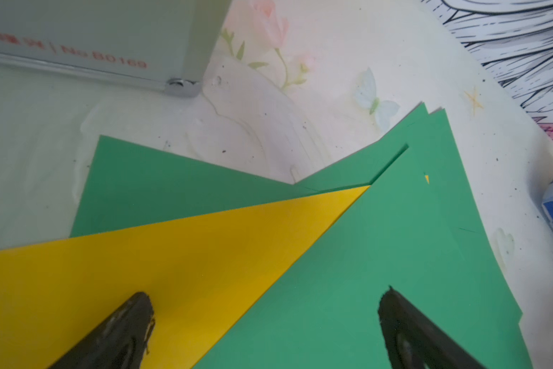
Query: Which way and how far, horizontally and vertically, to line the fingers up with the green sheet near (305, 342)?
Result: right: 0.019m; down: 0.043m
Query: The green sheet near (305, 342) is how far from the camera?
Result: 0.125m
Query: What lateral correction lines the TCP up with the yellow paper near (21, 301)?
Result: left: 0.084m
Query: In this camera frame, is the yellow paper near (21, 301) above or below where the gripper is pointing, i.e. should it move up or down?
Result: up
